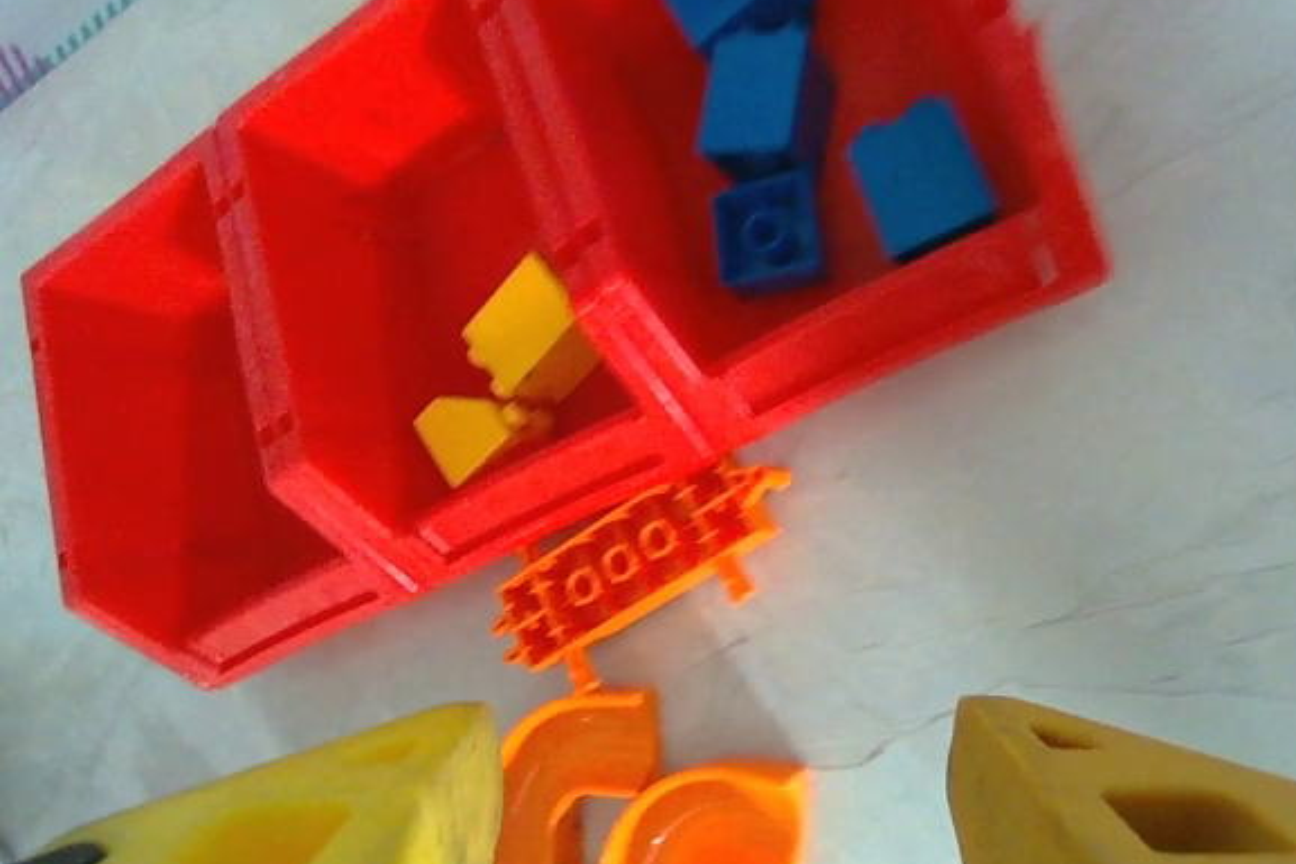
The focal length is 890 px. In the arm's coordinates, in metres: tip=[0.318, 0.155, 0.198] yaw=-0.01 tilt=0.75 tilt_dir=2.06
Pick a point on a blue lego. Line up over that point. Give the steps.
Blue lego: pixel (926, 187)
Where the gripper would land: (981, 634)
Error right in the image ≈ -0.001 m
Error up in the image ≈ 0.125 m
Image right, in the arm's axes = (cos(yaw), sin(yaw)) = (cos(-0.01), sin(-0.01)) = (1.000, -0.010)
Image up, in the arm's axes = (-sin(yaw), cos(yaw)) = (0.010, 1.000)
Move = error right * image right + error up * image up = -0.001 * (1.000, -0.010) + 0.125 * (0.010, 1.000) = (0.000, 0.125) m
Goal = tip + move = (0.318, 0.155) + (0.000, 0.125) = (0.318, 0.280) m
Distance to move = sqrt(0.000^2 + 0.125^2) = 0.125 m
Lined up before the move (within 0.02 m)? 0.125 >= 0.02, so no
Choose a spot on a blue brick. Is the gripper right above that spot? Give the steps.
Blue brick: pixel (767, 221)
Where the gripper would land: (981, 634)
Error right in the image ≈ -0.053 m
Error up in the image ≈ 0.127 m
Image right, in the arm's axes = (cos(yaw), sin(yaw)) = (cos(-0.01), sin(-0.01)) = (1.000, -0.010)
Image up, in the arm's axes = (-sin(yaw), cos(yaw)) = (0.010, 1.000)
Move = error right * image right + error up * image up = -0.053 * (1.000, -0.010) + 0.127 * (0.010, 1.000) = (-0.052, 0.128) m
Goal = tip + move = (0.318, 0.155) + (-0.052, 0.128) = (0.266, 0.283) m
Distance to move = sqrt((-0.052)^2 + 0.128^2) = 0.138 m
Lined up (within 0.02 m)? 0.138 >= 0.02, so no
